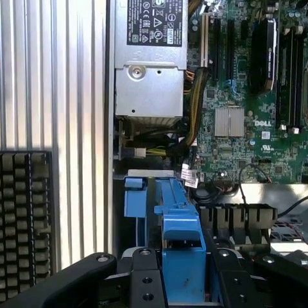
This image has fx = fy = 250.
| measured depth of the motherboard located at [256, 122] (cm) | 38.4 |
